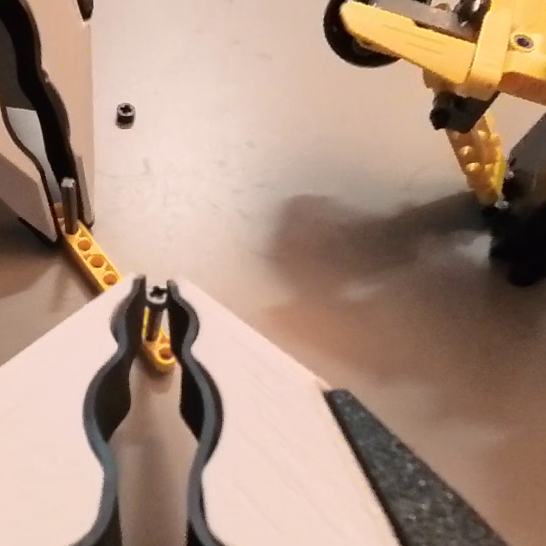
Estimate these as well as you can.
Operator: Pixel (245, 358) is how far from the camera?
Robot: approximately 0.104 m
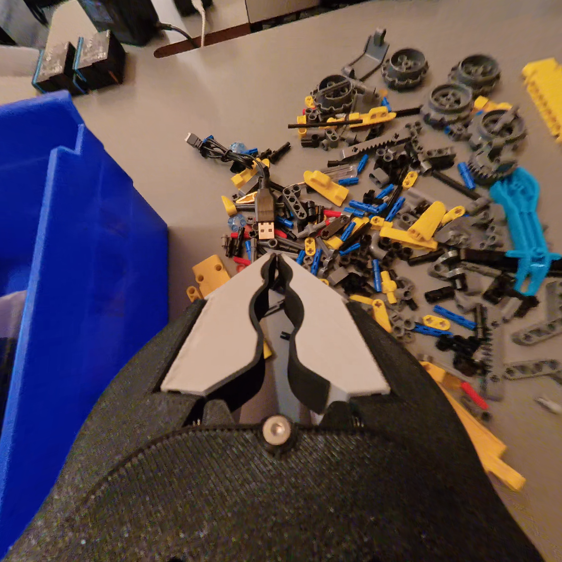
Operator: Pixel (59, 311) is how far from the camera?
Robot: approximately 0.092 m
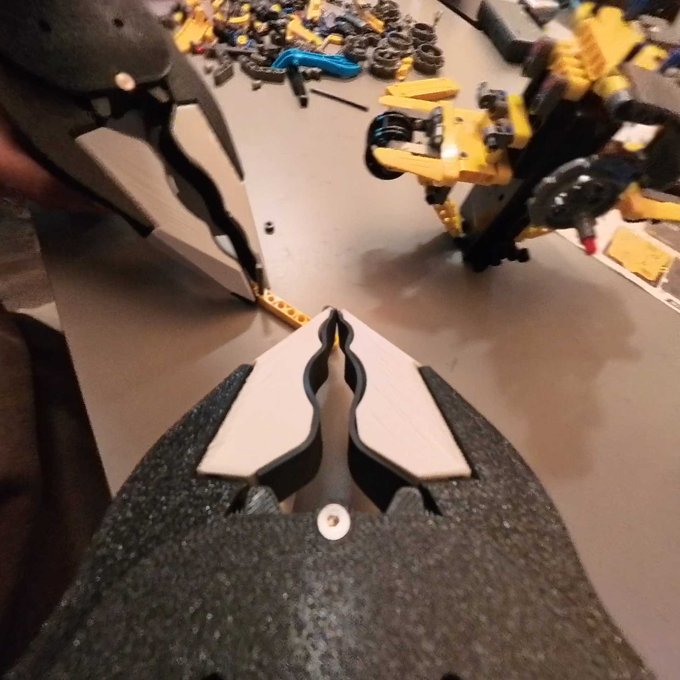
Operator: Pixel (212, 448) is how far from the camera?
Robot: approximately 0.069 m
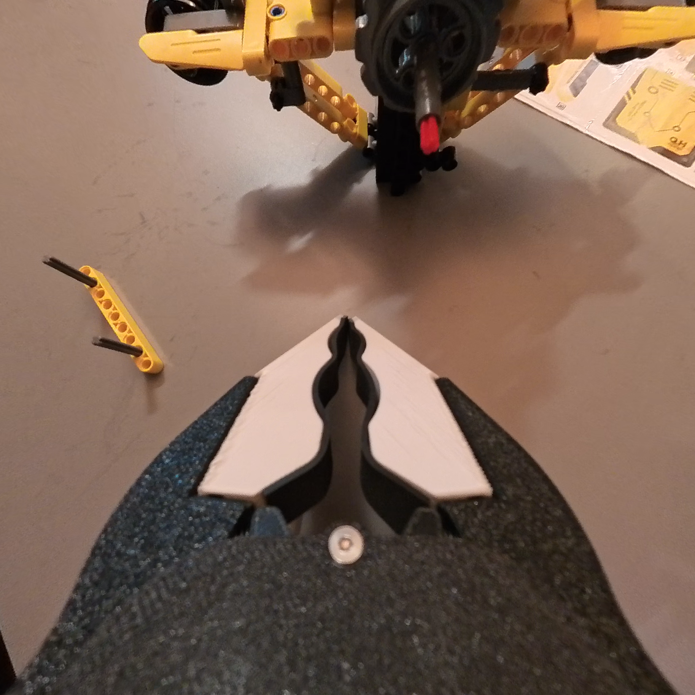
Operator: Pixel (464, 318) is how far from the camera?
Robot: approximately 0.153 m
